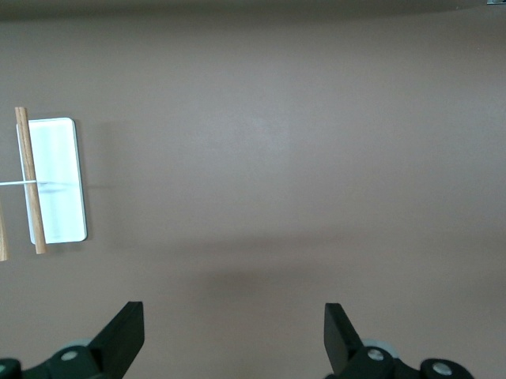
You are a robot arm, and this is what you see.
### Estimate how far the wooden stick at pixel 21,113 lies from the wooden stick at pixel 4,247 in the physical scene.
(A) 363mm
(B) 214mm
B

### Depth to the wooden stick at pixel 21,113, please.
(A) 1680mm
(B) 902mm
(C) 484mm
C

